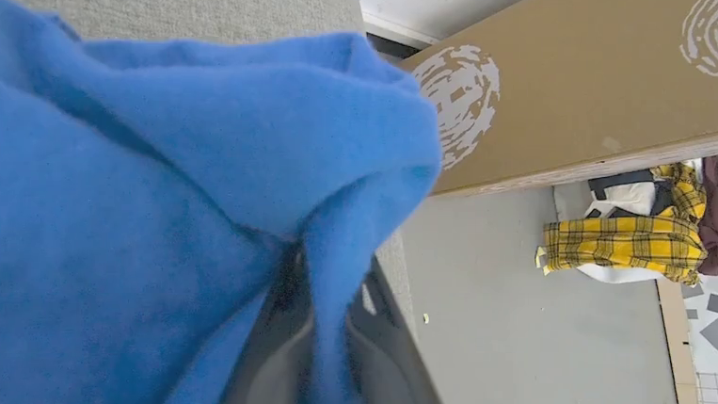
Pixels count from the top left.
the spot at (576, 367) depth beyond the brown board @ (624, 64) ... 53.7 centimeters
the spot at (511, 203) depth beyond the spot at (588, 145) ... 45.9 centimeters
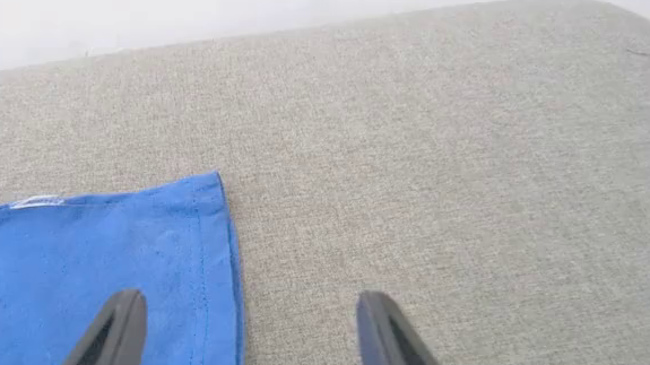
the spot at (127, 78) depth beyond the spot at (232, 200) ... 9.5 centimeters
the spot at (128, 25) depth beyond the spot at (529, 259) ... 26.5 centimeters
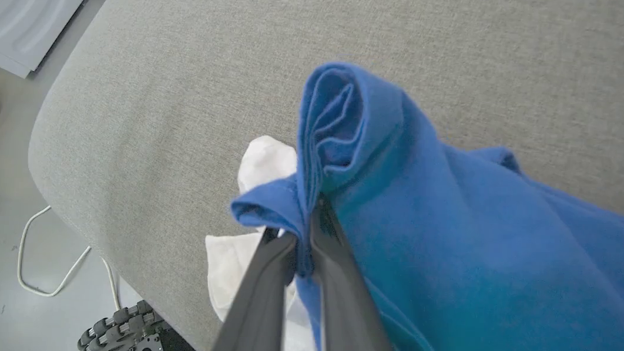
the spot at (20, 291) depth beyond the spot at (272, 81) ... 57.9 centimeters
